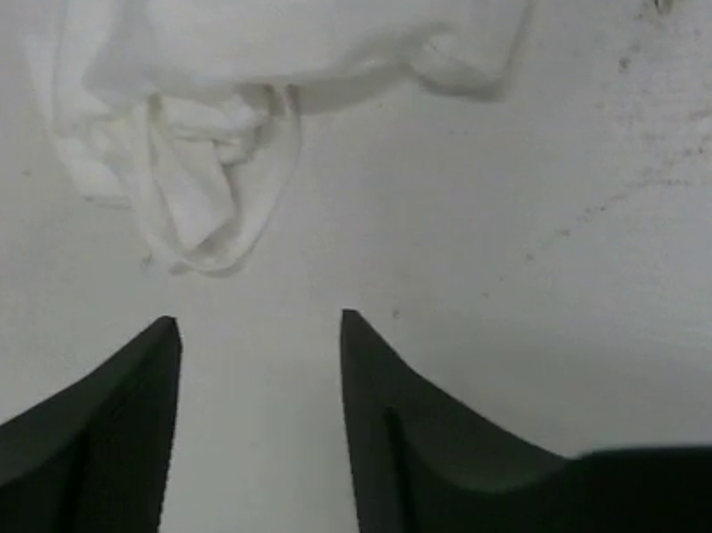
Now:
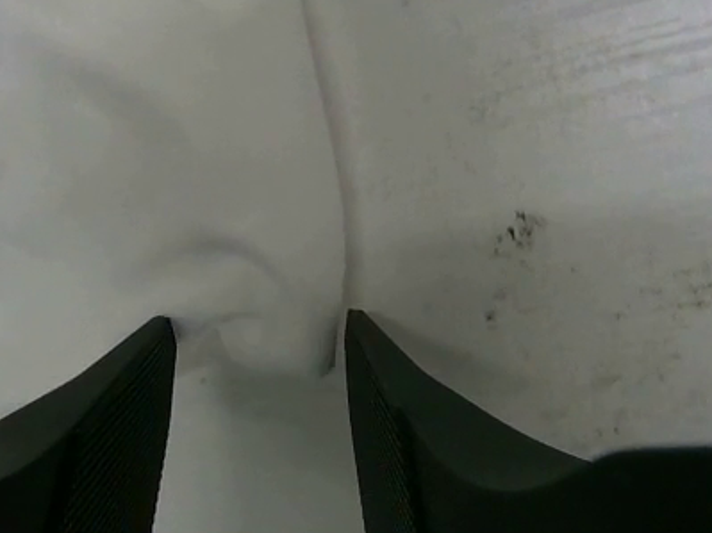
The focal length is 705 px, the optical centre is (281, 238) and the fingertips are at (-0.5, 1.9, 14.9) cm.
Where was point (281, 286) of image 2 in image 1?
[479, 10]
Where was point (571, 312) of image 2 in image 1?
[688, 63]
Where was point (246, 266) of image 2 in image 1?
out of view
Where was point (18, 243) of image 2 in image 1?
out of view
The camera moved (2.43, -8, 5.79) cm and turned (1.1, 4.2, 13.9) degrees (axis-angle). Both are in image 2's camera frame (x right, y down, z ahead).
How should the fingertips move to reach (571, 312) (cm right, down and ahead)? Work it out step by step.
Match in image 1: (688, 63)
Lens distortion: small
Without the rotation = (688, 63) rotated by (-1.1, -4.2, -13.9) degrees = (571, 1)
Shift in y = 1 - 312 = -311 px
Pixels from centre = 1 - 238 = -237 px
Depth = (focal length * move down - pixels from centre * move ahead) / shift = (705 * (-8) - (-237) * 5.79) / (-311) = (-5640 - (-1372.23)) / (-311) = -4267.77 / (-311) = 13.7 cm
Right of the camera = (x - centre x) * depth / focal length = (571 - 281) * 13.7 / 705 = 5.6 cm
Down from the camera = (y - centre y) * depth / focal length = (312 - 238) * 13.7 / 705 = 1.4 cm
Offset = (right, down, depth) - fingertips = (5.6, 1.4, 13.7) - (-0.5, 1.9, 14.9) = (6.1, -0.5, -1.2) cm
Would closing now pinch that exact spot? no
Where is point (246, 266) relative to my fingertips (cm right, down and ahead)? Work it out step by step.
Match in image 1: out of view, so can't triangulate
Depth: about 15.6 cm
Right of the camera = (x - centre x) * depth / focal length = (246 - 281) * 15.6 / 705 = -0.8 cm
Down from the camera = (y - centre y) * depth / focal length = (266 - 238) * 15.6 / 705 = 0.6 cm
Offset = (right, down, depth) - fingertips = (-0.8, 0.6, 15.6) - (-0.5, 1.9, 14.9) = (-0.3, -1.3, 0.7) cm
Would closing now pinch that exact spot? maybe
